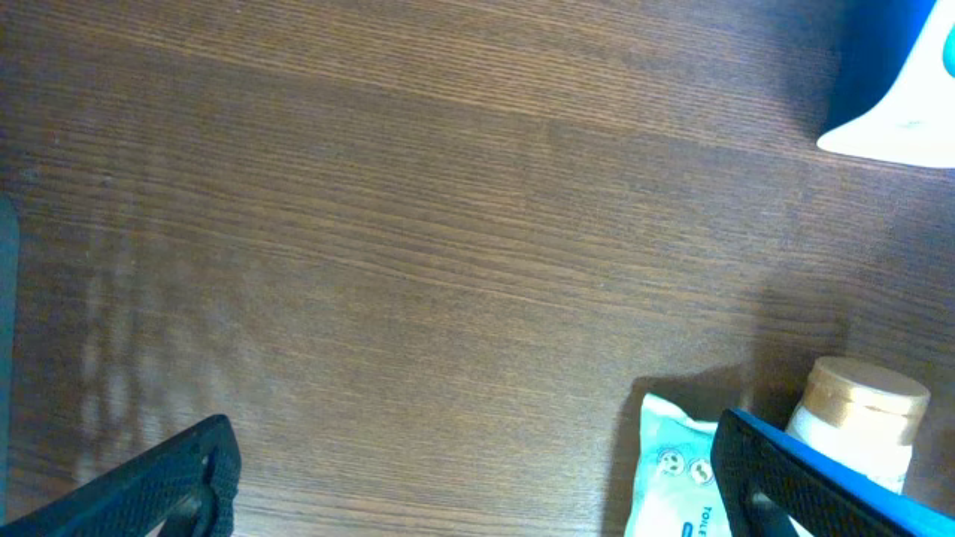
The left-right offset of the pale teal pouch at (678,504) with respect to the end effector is 0.112 m to the right.
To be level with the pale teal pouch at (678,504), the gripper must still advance 0.114 m.
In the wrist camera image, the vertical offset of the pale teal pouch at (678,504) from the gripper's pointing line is 0.166 m down.
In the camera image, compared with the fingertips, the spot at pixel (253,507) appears lower.
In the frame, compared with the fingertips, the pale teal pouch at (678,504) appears lower.
